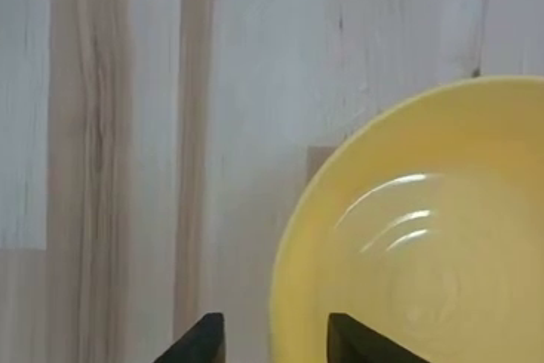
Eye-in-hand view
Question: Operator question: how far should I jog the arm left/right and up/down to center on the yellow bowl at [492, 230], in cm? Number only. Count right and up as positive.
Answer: (+7.7, +0.5)

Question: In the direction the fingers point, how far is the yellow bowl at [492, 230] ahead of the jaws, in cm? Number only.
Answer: 5.7

